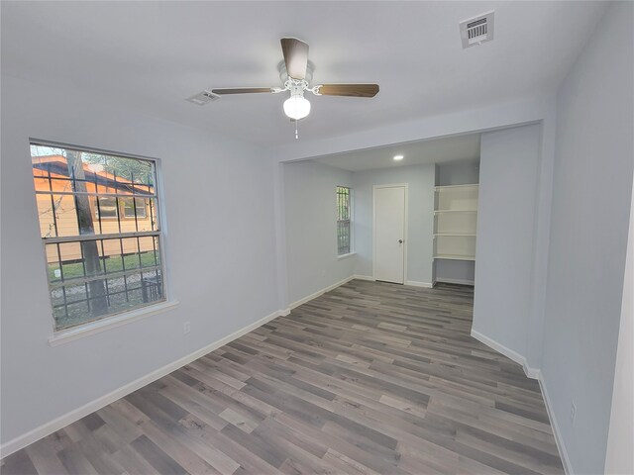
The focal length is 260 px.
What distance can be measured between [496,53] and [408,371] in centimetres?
268

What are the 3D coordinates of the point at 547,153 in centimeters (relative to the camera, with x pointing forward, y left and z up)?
(226, -198, 72)

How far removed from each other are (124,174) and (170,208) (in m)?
0.48

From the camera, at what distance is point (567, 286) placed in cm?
177

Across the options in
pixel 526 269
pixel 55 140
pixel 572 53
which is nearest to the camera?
pixel 572 53

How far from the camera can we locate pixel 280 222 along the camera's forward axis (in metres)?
4.08

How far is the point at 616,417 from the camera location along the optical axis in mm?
1061

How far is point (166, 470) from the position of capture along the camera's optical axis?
5.46ft

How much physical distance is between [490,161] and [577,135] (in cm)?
128

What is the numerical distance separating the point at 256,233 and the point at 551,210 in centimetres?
324

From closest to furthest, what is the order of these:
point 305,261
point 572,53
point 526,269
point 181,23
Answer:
point 181,23, point 572,53, point 526,269, point 305,261

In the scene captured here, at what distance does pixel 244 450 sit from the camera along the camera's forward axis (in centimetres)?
179

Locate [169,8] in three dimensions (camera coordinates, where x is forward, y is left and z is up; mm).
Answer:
(1229, 687, 1071)

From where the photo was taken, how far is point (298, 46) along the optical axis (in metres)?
1.34

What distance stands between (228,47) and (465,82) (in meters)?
1.72

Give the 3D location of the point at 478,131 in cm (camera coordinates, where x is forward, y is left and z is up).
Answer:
(258, -159, 104)

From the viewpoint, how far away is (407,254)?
5.72 meters

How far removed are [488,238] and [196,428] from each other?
337 centimetres

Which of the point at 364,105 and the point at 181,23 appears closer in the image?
the point at 181,23

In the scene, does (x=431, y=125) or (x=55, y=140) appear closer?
(x=55, y=140)

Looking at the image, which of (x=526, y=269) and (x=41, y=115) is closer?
(x=41, y=115)

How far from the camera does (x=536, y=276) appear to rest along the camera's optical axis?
2.42 metres

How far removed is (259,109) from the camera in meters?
2.42
